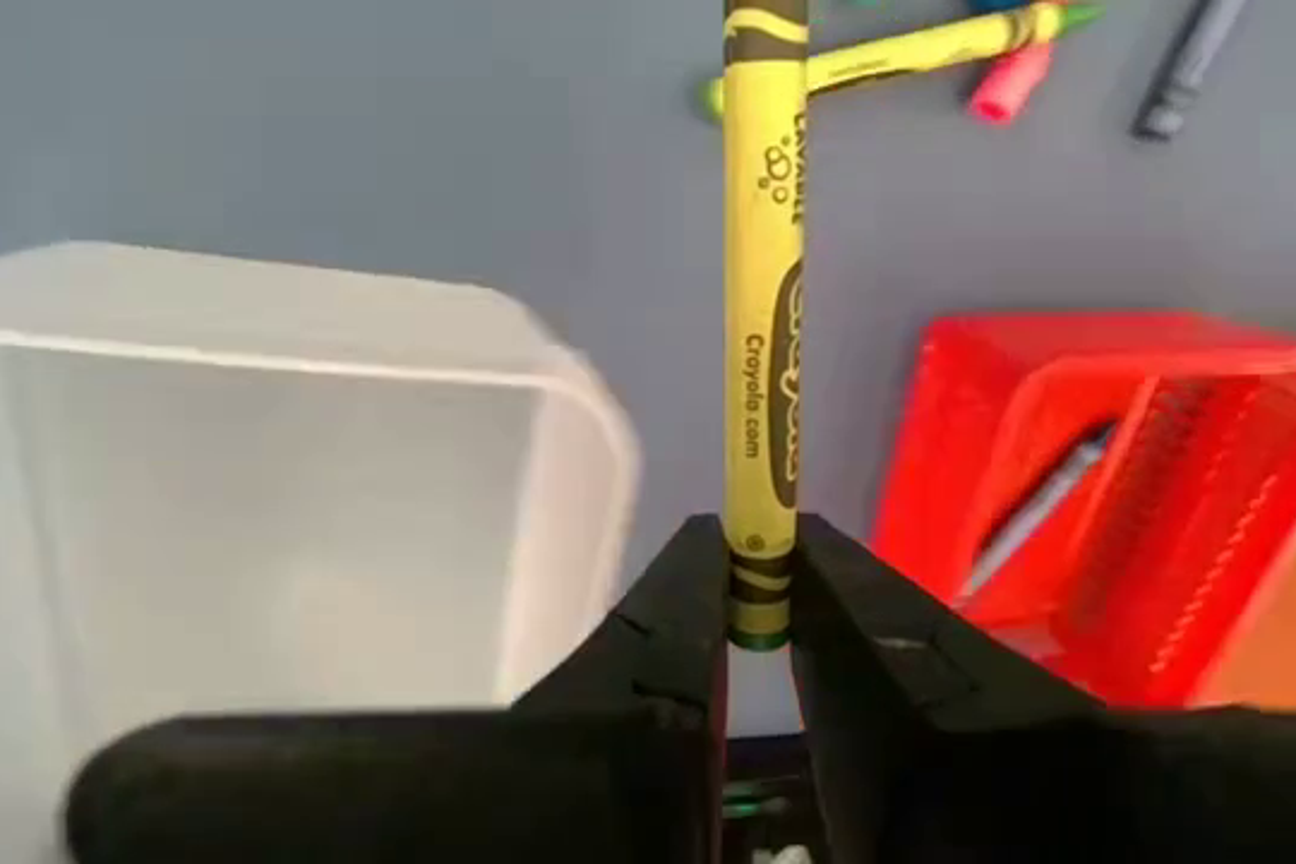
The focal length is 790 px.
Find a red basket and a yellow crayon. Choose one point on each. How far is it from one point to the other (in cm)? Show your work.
Red basket: pixel (1242, 406), depth ≈ 22.7 cm
Yellow crayon: pixel (750, 399), depth ≈ 8.7 cm
Offset in the image plane ≈ 15.7 cm
Depth offset = 22.7 - 8.7 = 14.0 cm
Total distance = √(offset in the image plane² + depth offset²) = √(15.7² + 14.0²) = 21.0 cm
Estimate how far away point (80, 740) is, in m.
0.212
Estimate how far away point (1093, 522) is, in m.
0.276
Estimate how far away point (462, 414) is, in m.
0.195
